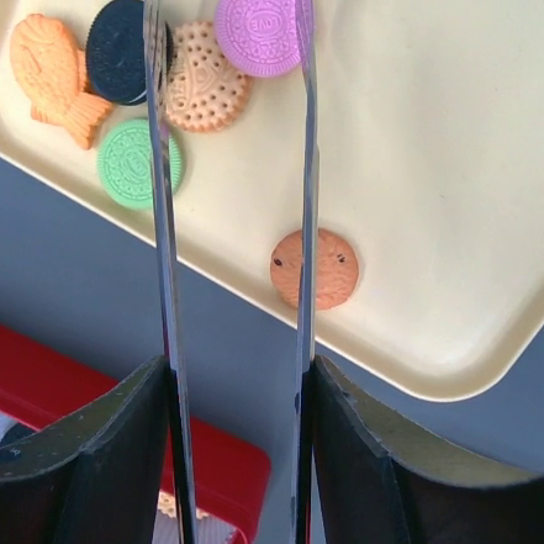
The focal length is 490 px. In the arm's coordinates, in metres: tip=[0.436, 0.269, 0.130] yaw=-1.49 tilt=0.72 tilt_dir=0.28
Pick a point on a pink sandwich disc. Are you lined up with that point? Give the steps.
Pink sandwich disc: at (255, 28)
Where the gripper would land if it went straight down: (274, 306)
Gap right in the image ≈ -0.009 m
Gap up in the image ≈ 0.127 m
Image right, in the arm's axes = (cos(yaw), sin(yaw)) = (cos(-1.49), sin(-1.49)) = (0.081, -0.997)
Image up, in the arm's axes = (-sin(yaw), cos(yaw)) = (0.997, 0.081)
Move = gap right · image right + gap up · image up = -0.009 · (0.081, -0.997) + 0.127 · (0.997, 0.081) = (0.126, 0.019) m
Goal = tip + move = (0.436, 0.269) + (0.126, 0.019) = (0.562, 0.288) m
Distance to move = √(0.126² + 0.019²) = 0.127 m
Lined up (within 0.02 m)? 0.127 ≥ 0.02, so no
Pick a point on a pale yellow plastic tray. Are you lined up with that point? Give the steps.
Pale yellow plastic tray: at (482, 122)
Where the gripper would land if it went straight down: (274, 306)
Gap right in the image ≈ 0.093 m
Gap up in the image ≈ 0.089 m
Image right, in the arm's axes = (cos(yaw), sin(yaw)) = (cos(-1.49), sin(-1.49)) = (0.081, -0.997)
Image up, in the arm's axes = (-sin(yaw), cos(yaw)) = (0.997, 0.081)
Move = gap right · image right + gap up · image up = 0.093 · (0.081, -0.997) + 0.089 · (0.997, 0.081) = (0.096, -0.086) m
Goal = tip + move = (0.436, 0.269) + (0.096, -0.086) = (0.532, 0.183) m
Distance to move = √(0.096² + (-0.086)²) = 0.129 m
Lined up (within 0.02 m)? 0.129 ≥ 0.02, so no
